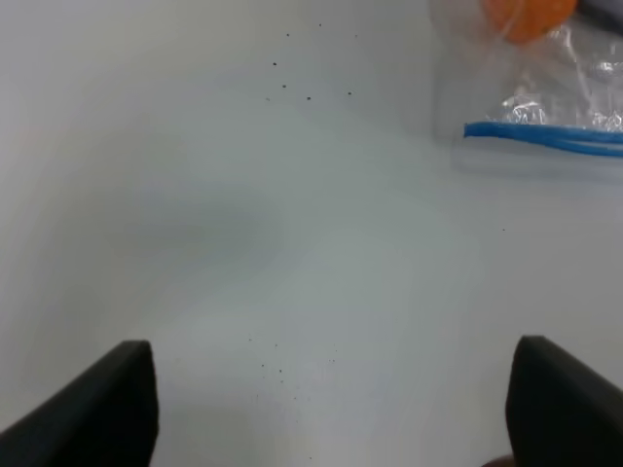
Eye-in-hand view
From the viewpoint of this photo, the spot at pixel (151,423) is 121 mm away.
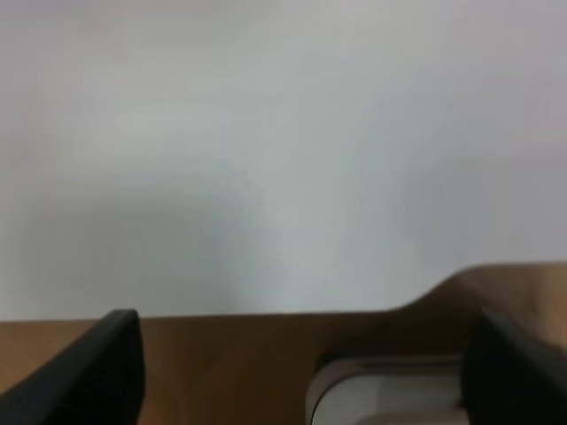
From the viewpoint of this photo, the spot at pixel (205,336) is 328 mm away.
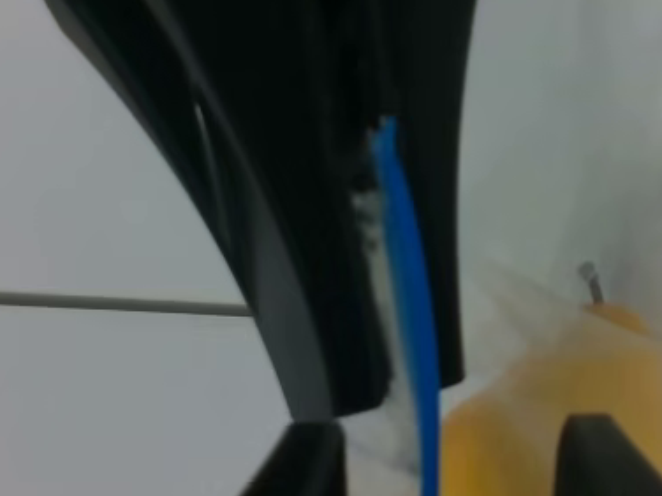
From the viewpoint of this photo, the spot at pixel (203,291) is 581 mm away.
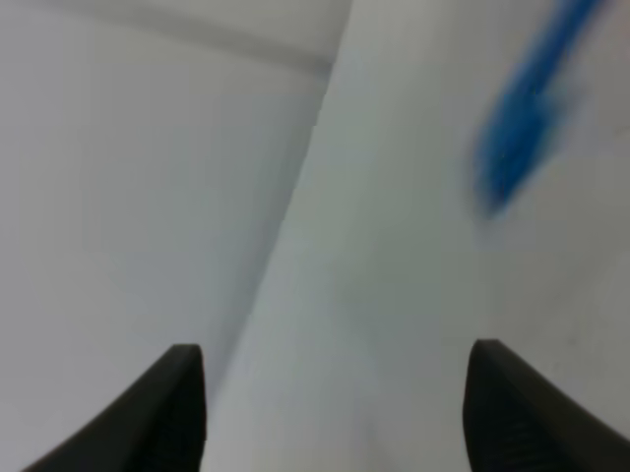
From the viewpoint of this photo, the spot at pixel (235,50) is 435 mm away.
